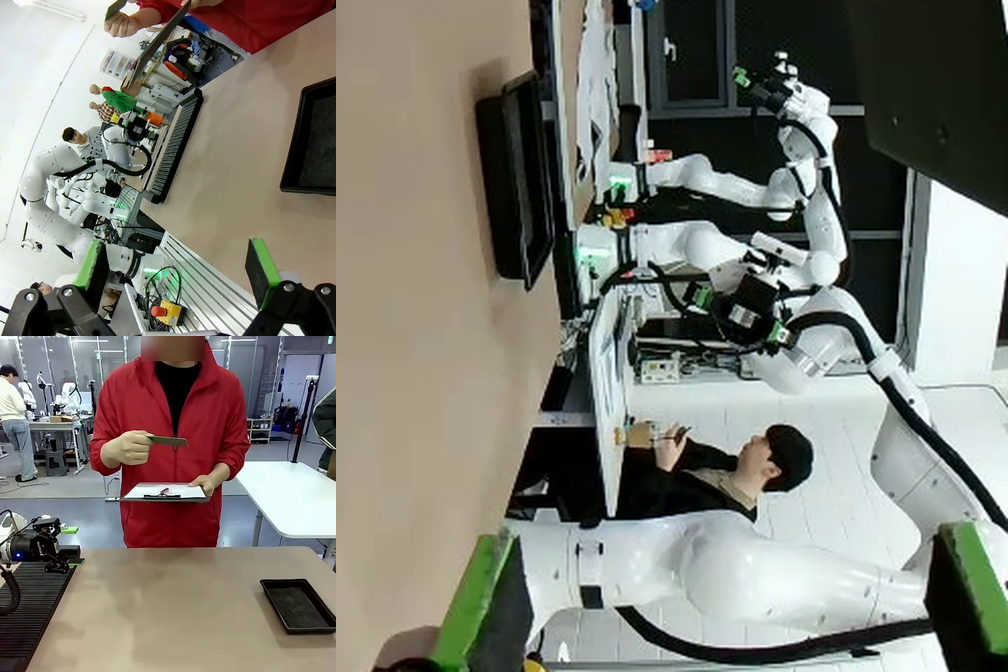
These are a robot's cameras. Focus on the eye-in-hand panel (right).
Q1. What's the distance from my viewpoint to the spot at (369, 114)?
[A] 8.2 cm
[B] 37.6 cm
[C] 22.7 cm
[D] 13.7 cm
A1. B

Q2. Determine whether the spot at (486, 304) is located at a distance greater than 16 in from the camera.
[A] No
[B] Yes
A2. B

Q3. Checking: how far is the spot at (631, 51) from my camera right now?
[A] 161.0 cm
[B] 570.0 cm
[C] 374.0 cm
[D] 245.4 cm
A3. C

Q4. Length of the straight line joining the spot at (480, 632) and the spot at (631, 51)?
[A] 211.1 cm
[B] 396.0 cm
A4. B

